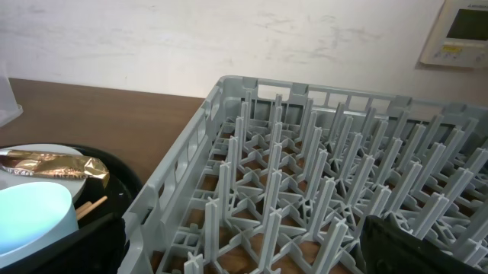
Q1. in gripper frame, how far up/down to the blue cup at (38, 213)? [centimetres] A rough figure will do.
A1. Down: 8 centimetres

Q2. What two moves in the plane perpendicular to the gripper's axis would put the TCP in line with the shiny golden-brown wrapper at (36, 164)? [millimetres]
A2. Left: 275 millimetres / down: 98 millimetres

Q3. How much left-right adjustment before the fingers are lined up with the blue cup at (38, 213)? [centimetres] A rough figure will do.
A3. Left: 18 centimetres

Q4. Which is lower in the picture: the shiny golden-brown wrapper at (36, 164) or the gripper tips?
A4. The gripper tips

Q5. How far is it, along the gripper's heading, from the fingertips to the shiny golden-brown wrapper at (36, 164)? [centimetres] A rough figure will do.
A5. 21 centimetres

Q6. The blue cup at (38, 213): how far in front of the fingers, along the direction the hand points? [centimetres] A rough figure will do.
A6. 10 centimetres

